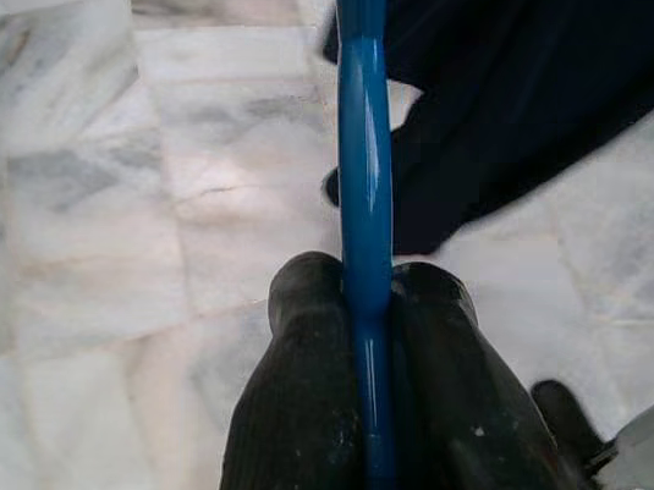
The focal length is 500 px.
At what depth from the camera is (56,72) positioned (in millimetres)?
858

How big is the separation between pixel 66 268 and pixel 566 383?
0.746 metres

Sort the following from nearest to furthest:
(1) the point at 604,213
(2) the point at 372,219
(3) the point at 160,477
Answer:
1. (2) the point at 372,219
2. (3) the point at 160,477
3. (1) the point at 604,213

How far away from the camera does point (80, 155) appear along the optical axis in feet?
2.626

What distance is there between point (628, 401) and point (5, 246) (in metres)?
0.940

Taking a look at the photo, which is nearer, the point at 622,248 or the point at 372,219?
the point at 372,219

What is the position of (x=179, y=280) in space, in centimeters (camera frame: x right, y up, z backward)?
(-21.9, -5.3, -72.8)

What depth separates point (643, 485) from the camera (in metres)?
0.466

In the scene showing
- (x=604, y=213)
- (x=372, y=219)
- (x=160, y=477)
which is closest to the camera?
(x=372, y=219)

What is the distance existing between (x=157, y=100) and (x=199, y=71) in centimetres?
9.0

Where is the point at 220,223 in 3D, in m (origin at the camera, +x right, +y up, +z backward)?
(-0.164, 0.033, -0.761)

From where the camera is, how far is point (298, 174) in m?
0.794

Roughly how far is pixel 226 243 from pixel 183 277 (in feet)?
0.265

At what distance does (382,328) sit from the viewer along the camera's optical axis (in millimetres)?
81

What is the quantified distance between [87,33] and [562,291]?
91.2cm

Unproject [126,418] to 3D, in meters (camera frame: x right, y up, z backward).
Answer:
(-0.276, -0.239, -0.669)

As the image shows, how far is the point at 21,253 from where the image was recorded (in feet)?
2.419

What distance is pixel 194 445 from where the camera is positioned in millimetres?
664

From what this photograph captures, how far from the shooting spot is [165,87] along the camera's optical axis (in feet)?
2.778

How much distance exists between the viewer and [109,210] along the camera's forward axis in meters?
0.764

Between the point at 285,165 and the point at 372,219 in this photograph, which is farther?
the point at 285,165

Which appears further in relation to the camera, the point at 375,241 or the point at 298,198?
the point at 298,198

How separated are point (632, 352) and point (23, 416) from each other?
33.88 inches
